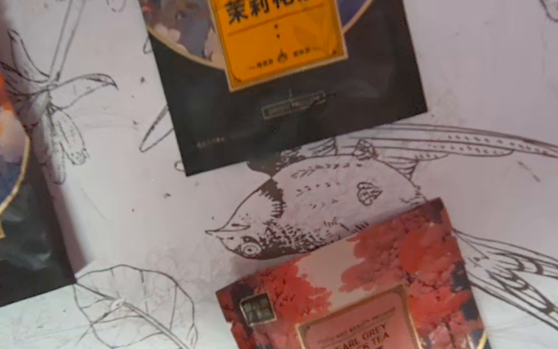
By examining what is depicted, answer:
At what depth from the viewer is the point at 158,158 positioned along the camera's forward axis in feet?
0.466

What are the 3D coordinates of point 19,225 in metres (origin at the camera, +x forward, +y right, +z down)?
(0.140, -0.087, 0.016)

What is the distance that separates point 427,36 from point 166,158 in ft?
0.297

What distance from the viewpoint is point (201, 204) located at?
0.469ft

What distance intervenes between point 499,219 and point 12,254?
162mm

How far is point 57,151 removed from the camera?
14.2 centimetres

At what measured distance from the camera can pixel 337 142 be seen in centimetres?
14.2

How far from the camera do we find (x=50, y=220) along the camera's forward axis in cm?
14.1

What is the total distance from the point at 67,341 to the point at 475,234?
0.143 m

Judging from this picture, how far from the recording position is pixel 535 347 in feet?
0.477

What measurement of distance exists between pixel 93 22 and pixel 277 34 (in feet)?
0.194

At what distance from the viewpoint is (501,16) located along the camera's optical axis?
0.140 metres

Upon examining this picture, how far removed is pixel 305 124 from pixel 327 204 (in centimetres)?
2.6

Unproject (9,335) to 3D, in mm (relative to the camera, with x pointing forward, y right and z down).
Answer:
(145, -95, 53)

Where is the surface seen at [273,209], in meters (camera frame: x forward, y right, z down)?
(0.143, -0.002, 0.011)

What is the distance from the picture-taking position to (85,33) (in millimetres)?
140

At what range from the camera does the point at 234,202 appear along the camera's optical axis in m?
0.143

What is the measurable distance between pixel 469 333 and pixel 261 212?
7.9 cm
